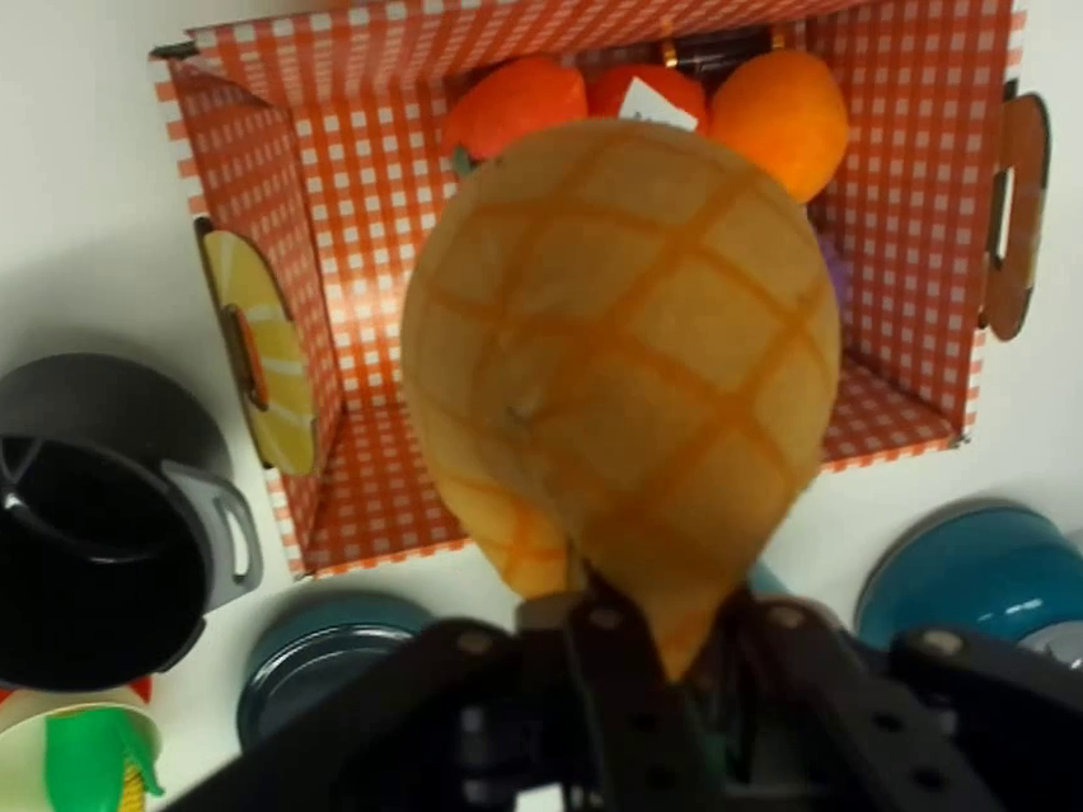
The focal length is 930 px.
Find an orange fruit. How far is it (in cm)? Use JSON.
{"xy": [782, 123], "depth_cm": 34.1}
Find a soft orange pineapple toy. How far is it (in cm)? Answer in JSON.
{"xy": [622, 331], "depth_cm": 13.4}
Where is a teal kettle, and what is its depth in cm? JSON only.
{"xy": [984, 577], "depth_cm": 46.6}
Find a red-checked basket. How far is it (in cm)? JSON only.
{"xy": [387, 164], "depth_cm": 36.8}
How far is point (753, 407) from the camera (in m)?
0.14
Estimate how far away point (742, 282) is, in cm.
13.8
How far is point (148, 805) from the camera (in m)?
0.47
